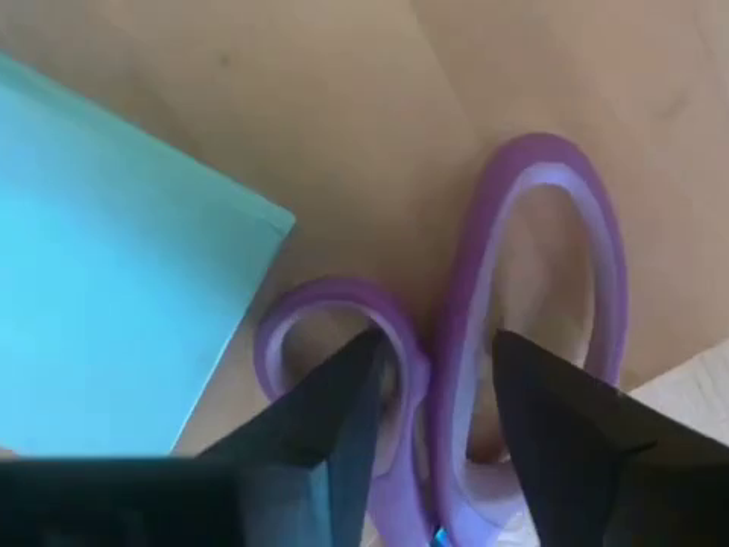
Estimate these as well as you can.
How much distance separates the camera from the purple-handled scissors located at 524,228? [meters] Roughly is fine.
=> 0.10 meters
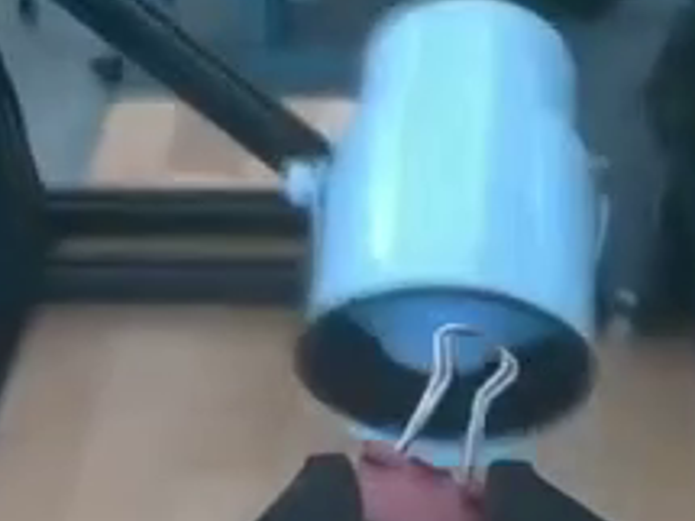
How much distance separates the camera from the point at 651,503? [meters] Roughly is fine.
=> 0.44 meters
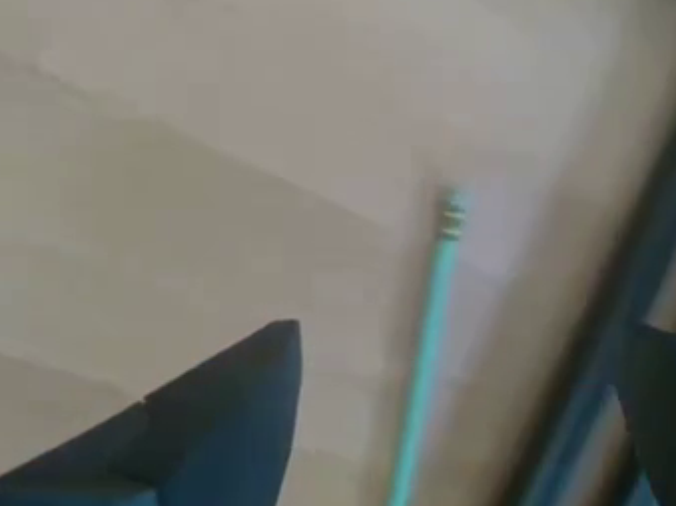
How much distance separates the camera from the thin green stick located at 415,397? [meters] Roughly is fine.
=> 0.26 meters
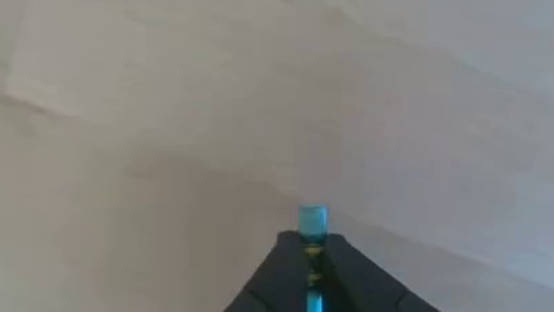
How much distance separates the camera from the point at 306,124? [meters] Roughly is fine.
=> 0.11 meters
